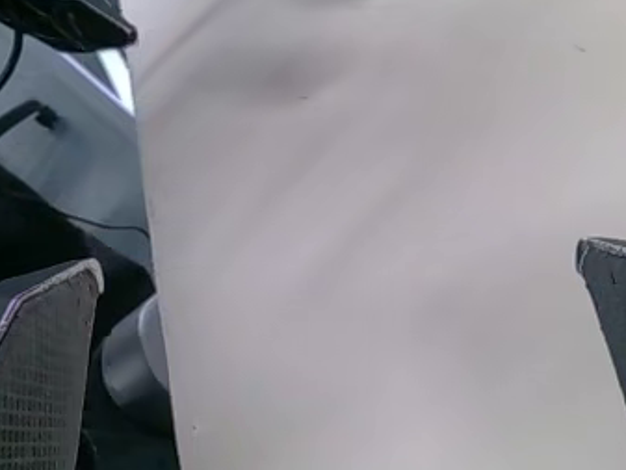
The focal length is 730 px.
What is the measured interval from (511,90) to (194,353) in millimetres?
134

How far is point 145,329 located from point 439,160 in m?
0.214

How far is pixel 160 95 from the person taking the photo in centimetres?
33.2

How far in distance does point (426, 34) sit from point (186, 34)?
0.434 ft

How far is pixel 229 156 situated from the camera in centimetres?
28.5

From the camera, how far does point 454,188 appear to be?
0.225 m

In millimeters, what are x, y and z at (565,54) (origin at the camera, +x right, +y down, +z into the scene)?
(78, -56, 230)

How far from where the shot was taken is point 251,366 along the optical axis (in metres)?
0.229

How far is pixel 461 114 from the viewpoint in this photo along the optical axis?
238mm

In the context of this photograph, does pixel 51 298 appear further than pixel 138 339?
No

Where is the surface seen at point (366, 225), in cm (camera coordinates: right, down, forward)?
(1.7, -0.3, 23.4)

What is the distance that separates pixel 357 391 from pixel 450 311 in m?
0.034

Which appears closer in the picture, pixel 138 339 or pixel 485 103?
pixel 485 103

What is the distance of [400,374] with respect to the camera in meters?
0.201

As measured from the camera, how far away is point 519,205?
210mm

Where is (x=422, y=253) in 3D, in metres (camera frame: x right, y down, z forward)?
(0.032, 0.005, 0.218)

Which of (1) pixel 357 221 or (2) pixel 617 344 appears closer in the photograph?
(2) pixel 617 344

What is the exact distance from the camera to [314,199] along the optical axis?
0.826ft

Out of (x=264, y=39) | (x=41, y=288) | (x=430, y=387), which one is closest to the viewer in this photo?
(x=41, y=288)

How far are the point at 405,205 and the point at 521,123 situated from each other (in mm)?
43

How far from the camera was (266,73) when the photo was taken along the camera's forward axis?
0.300 meters

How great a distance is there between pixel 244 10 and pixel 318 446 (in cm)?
21.0

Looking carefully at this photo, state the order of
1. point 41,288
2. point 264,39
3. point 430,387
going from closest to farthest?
point 41,288
point 430,387
point 264,39
